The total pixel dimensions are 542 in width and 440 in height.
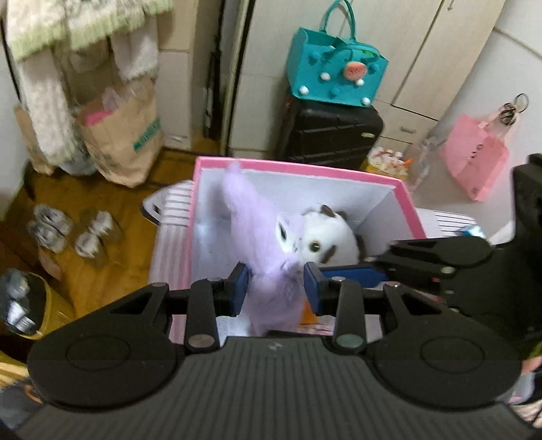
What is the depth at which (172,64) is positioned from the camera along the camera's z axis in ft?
2.653

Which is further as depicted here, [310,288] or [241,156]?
[241,156]

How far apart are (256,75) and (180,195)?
682 millimetres

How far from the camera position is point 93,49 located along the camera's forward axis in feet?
2.035

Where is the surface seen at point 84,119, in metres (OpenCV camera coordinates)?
(-0.634, -0.306, 0.636)

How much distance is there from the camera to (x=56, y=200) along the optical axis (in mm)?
854

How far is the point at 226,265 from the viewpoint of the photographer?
9.79 inches

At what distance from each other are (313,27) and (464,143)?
74.9 centimetres

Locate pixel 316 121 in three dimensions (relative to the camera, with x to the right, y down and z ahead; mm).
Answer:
(135, -275, 736)

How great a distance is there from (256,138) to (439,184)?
0.891m

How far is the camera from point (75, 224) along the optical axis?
0.823 m

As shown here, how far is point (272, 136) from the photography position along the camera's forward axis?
40.86 inches

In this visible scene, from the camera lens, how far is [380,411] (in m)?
0.033

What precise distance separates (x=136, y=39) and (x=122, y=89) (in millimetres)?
186

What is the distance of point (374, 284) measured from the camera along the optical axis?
15.8cm

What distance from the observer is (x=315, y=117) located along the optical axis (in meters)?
0.727

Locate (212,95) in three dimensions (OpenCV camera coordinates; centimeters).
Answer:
(-28.1, -53.8, 107.9)

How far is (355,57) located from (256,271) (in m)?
0.714

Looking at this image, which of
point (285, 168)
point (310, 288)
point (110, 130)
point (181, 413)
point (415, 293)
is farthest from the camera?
point (110, 130)

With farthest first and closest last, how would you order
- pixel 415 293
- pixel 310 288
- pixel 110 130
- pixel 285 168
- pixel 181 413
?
pixel 110 130 → pixel 285 168 → pixel 310 288 → pixel 415 293 → pixel 181 413

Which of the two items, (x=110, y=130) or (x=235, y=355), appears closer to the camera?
(x=235, y=355)

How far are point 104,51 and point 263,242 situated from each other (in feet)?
3.336
